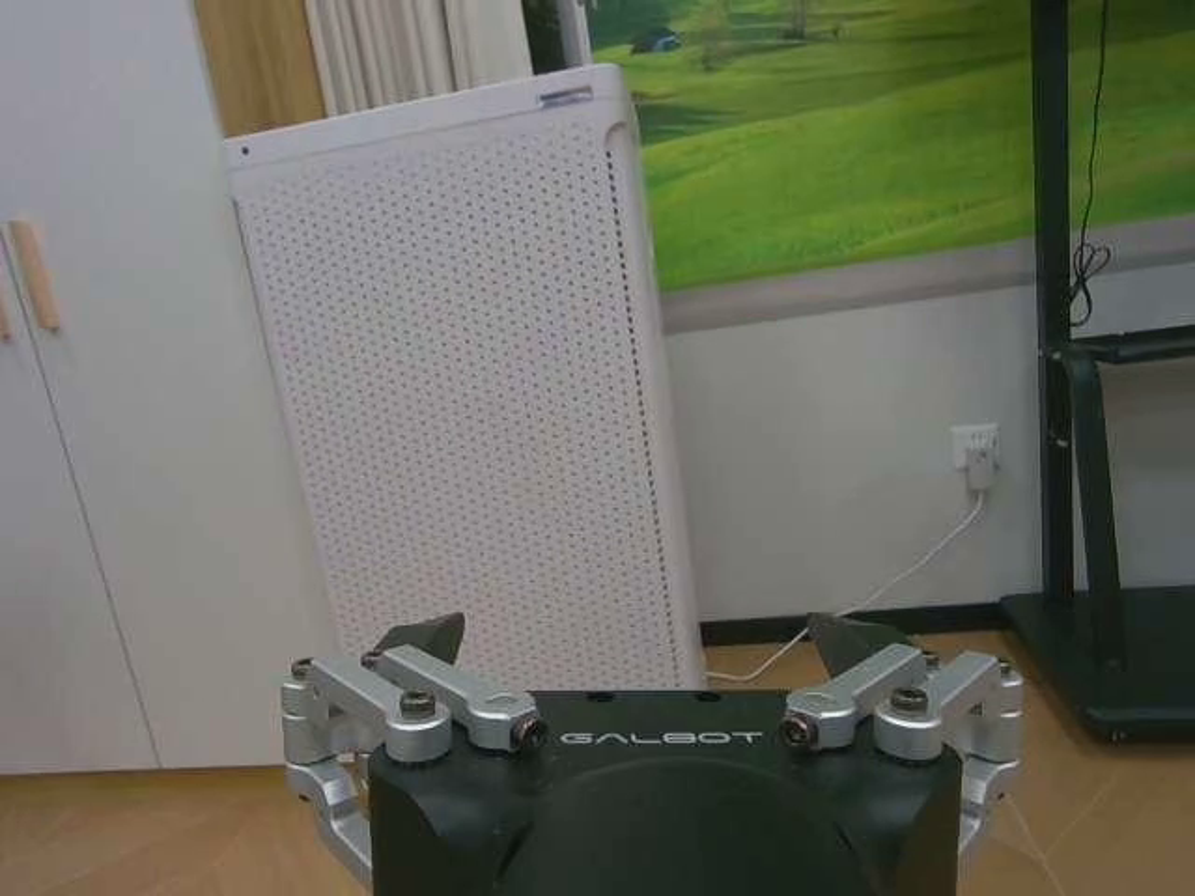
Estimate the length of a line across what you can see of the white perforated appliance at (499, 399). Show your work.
Physical size ≈ 54.7 cm
Edge pixels: (287, 433), (665, 374)
Apparent size = sqrt((665 - 287)^2 + (433 - 374)^2) = 383 px
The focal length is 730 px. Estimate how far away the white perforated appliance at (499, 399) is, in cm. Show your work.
Distance = focal length * physical size / apparent size = 730 * 54.7 / 383 = 104.3 cm
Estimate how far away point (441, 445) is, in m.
1.02
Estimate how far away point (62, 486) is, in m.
1.17
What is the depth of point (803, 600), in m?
1.54
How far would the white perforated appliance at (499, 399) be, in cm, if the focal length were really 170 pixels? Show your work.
Distance = focal length * physical size / apparent size = 170 * 54.7 / 383 = 24.3 cm
